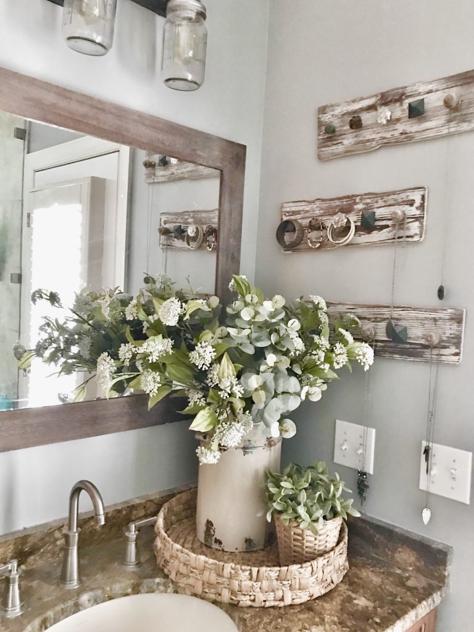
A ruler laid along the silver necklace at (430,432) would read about 0.4 m.
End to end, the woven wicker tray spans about 0.4 m.
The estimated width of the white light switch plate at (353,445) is 0.1 m.
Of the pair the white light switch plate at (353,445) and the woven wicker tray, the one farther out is the white light switch plate.
